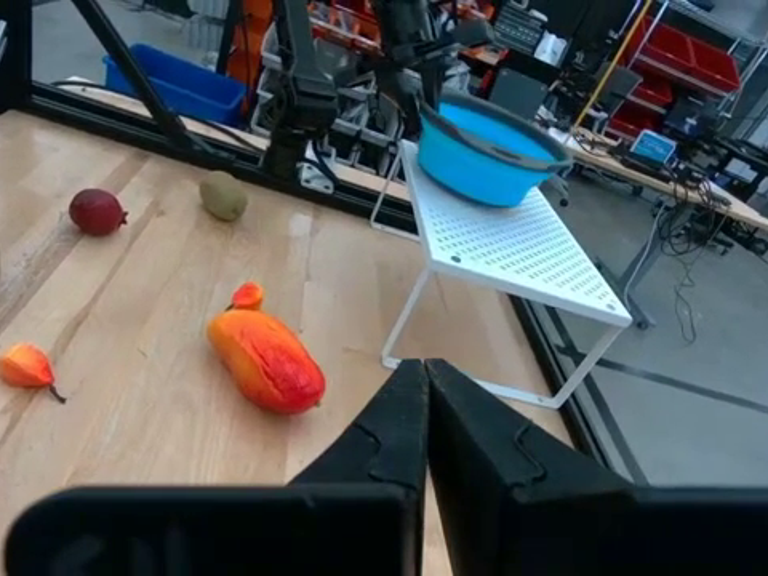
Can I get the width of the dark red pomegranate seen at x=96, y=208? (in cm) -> 4.5
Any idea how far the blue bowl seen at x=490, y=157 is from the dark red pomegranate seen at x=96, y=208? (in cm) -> 40.1
